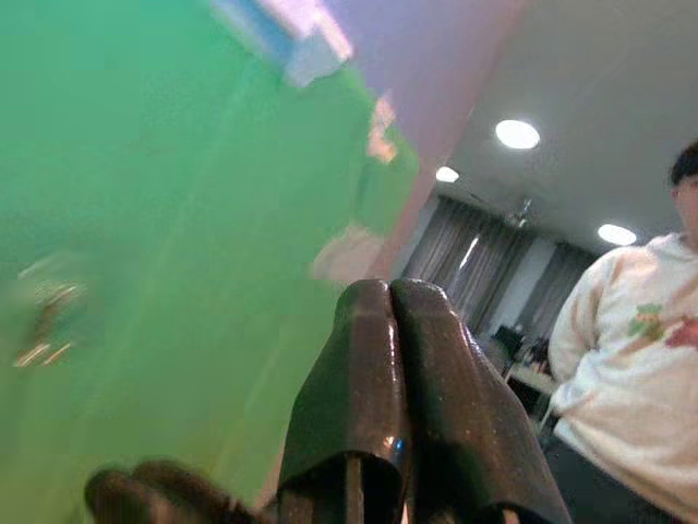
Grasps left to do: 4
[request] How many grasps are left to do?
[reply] 4 grasps
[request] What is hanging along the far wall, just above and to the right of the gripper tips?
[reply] grey curtains
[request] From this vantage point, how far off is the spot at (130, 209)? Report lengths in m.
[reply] approximately 0.191 m
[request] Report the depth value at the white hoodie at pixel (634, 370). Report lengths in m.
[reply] approximately 0.875 m
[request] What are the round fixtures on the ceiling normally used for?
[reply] lighting the room
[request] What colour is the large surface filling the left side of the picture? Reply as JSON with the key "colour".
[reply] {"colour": "green"}
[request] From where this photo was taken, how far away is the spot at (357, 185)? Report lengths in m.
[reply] approximately 0.345 m
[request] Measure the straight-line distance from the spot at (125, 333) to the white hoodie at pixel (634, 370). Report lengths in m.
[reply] approximately 0.956 m
